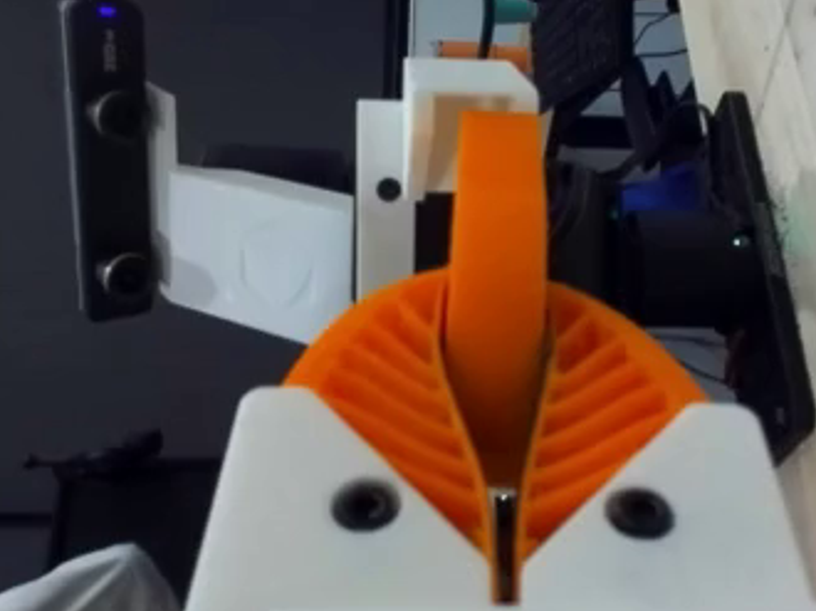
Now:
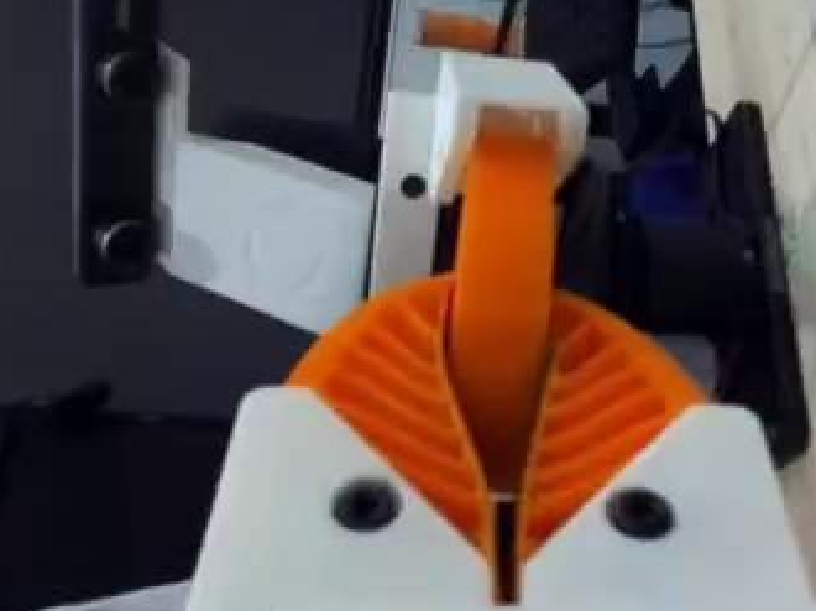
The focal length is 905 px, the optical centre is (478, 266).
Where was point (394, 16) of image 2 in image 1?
[410, 51]
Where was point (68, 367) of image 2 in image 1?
[120, 420]
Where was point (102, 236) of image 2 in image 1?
[103, 270]
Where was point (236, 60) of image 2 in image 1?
[261, 107]
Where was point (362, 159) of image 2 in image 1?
[344, 174]
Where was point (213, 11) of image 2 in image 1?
[236, 62]
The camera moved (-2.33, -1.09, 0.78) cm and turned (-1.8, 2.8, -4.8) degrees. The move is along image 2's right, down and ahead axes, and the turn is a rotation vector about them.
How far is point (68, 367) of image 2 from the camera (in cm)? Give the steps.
Match in image 1: (120, 420)
Lens distortion: small
Corrected for the turn = (120, 420) rotated by (1.8, -2.8, 4.8) degrees = (59, 361)
Shift in x = 59 - 68 = -9 px, too small to triangulate
Depth by eye ≈ 214.7 cm
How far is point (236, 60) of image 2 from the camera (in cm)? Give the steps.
Match in image 1: (261, 107)
Lens distortion: small
Corrected for the turn = (261, 107) rotated by (1.8, -2.8, 4.8) degrees = (228, 55)
Shift in x = 228 - 236 = -8 px, too small to triangulate
Depth by eye ≈ 246.0 cm
